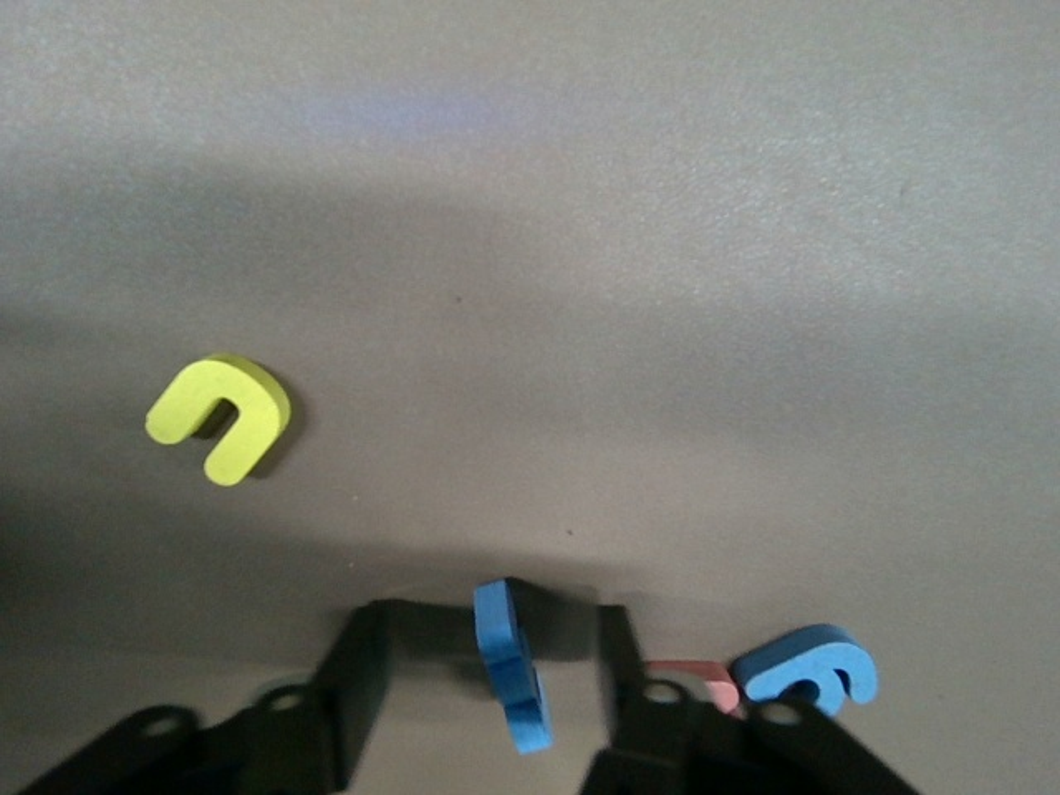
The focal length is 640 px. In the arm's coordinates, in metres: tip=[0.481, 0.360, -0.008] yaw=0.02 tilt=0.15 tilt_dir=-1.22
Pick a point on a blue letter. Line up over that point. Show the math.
Blue letter: at (510, 660)
Where the gripper would land: (491, 633)
Error right in the image ≈ 0.005 m
Error up in the image ≈ 0.010 m, ignoring height (the point only appears below the landing spot because of the viewpoint)
Image right, in the arm's axes = (cos(yaw), sin(yaw)) = (cos(0.02), sin(0.02)) = (1.000, 0.020)
Image up, in the arm's axes = (-sin(yaw), cos(yaw)) = (-0.020, 1.000)
Move = error right × image right + error up × image up = 0.005 × (1.000, 0.020) + 0.010 × (-0.020, 1.000) = (0.005, 0.010) m
New position = tip + move = (0.481, 0.360) + (0.005, 0.010) = (0.486, 0.370) m
Length of the move = √(0.005² + 0.010²) = 0.011 m
Lined up before moving (within 0.02 m)? 0.011 < 0.02, so yes
